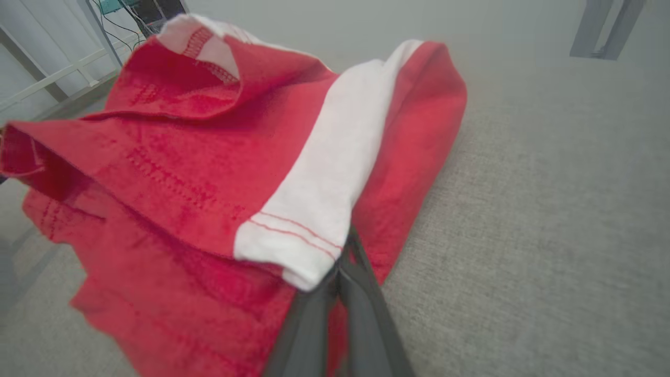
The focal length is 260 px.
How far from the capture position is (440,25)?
1.620 feet

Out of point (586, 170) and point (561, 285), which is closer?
point (561, 285)

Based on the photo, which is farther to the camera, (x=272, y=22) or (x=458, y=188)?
(x=272, y=22)

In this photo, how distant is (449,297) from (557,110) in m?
0.15

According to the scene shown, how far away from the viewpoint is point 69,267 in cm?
19.2

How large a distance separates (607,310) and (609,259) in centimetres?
2.1

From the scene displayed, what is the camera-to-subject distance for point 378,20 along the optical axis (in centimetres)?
54.9

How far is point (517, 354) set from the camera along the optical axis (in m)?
0.08

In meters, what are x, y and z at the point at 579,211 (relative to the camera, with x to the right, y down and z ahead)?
(0.108, 0.001, 0.109)

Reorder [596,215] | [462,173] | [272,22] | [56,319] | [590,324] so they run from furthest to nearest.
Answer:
[272,22]
[56,319]
[462,173]
[596,215]
[590,324]

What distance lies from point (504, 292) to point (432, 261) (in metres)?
0.03

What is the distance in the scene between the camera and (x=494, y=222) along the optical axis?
0.381 ft

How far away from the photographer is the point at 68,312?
16.3cm

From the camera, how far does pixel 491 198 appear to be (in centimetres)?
12.6

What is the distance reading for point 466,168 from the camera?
143 mm

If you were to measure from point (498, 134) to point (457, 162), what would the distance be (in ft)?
0.12

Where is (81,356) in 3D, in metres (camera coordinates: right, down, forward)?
(-0.141, 0.083, 0.138)

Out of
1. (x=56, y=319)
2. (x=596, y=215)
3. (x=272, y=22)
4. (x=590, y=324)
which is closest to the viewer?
(x=590, y=324)

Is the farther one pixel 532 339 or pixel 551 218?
pixel 551 218

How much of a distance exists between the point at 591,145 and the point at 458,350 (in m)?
0.13

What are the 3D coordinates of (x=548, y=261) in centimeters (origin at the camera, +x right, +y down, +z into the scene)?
(8.5, 2.1, 9.9)

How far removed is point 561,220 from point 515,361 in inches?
2.56

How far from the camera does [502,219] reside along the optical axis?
4.58 inches
